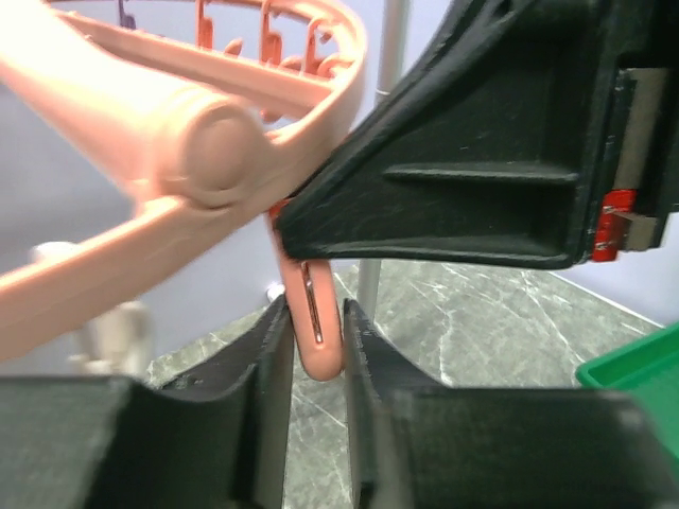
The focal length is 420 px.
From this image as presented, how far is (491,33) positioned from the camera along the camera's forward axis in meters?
0.10

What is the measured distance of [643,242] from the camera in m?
0.10

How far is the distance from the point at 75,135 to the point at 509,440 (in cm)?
10.7

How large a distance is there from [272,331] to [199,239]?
0.103 ft

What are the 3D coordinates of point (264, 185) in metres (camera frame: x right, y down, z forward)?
(-0.018, -0.017, 0.100)

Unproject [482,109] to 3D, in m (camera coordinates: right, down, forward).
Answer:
(0.037, -0.038, 0.107)

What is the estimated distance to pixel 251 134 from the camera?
0.293 feet

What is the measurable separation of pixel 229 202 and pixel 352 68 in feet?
0.19

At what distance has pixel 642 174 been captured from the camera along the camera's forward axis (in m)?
0.10

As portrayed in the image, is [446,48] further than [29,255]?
No

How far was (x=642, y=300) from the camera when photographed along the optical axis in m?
0.74

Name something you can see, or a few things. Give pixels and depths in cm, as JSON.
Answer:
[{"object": "small pink plastic clip", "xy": [318, 339], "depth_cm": 12.3}]

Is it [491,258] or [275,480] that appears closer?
[275,480]

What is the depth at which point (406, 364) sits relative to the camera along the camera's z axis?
0.09 m

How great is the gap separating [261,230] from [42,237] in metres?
0.26

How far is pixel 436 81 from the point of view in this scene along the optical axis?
0.336 ft

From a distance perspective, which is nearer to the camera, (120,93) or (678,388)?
(120,93)

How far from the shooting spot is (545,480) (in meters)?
0.03
